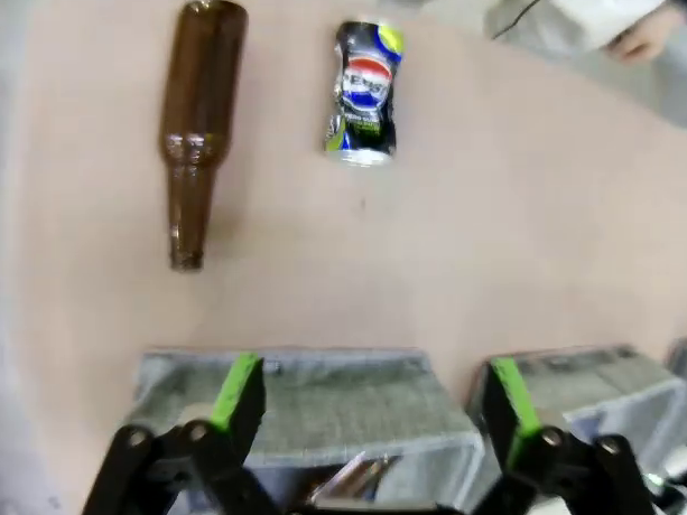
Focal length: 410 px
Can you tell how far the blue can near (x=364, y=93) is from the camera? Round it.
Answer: approximately 11 inches
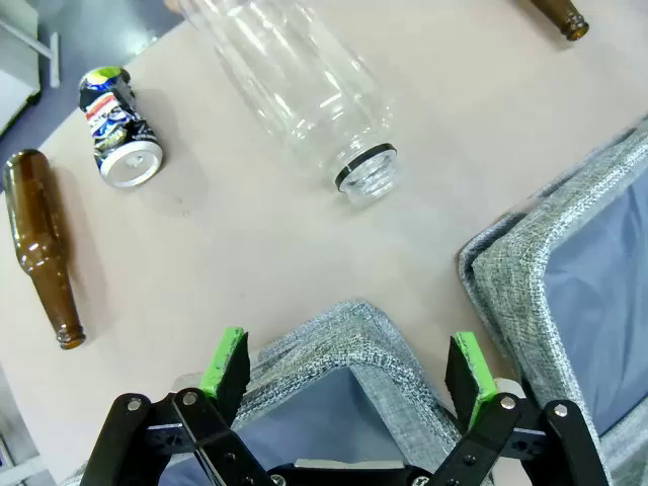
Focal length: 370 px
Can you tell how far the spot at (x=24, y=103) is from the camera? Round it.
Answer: approximately 63 inches
